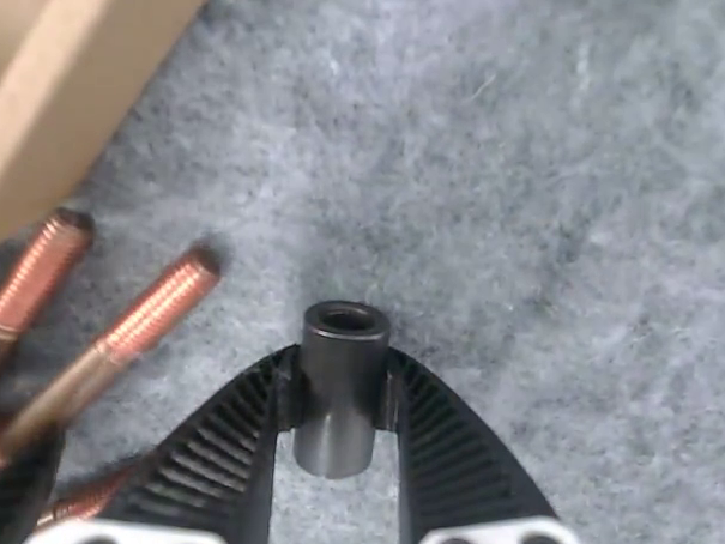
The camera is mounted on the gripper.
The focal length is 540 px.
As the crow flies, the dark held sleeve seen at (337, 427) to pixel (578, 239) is 65 mm.
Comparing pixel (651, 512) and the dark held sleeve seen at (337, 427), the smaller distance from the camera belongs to the dark held sleeve seen at (337, 427).
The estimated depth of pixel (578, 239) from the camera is 117 mm.
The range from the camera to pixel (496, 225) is 117 mm.
